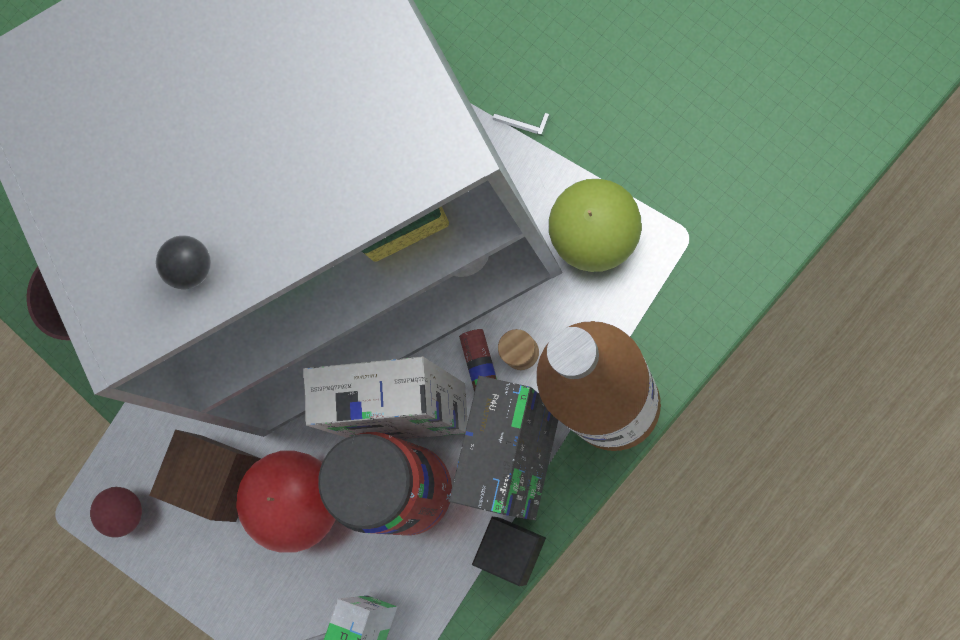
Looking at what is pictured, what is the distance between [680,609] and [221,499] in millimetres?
1060

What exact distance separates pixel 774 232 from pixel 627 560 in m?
1.00

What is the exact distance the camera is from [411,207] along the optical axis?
2.758 ft

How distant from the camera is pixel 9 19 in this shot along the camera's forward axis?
1.28 meters

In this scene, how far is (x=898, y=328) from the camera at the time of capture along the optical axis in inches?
79.03

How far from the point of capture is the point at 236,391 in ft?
3.29

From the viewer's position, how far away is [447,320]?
1143 millimetres

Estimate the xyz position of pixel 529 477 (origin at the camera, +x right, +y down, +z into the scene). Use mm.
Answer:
(38, 120, 1034)

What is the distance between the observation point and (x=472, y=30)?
1195 mm

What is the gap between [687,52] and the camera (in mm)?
1156

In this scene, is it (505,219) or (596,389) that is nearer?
(596,389)

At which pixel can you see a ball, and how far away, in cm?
[183, 262], 82.8 cm

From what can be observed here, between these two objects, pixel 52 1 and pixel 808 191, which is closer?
pixel 808 191

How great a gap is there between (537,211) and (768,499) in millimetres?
992

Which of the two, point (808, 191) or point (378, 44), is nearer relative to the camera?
point (378, 44)

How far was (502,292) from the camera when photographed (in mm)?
1138

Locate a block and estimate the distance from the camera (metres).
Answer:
(508,551), 1.069 metres

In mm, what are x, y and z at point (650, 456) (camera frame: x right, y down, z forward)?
(256, 205, 2042)

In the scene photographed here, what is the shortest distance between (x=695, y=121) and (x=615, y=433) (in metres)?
0.31
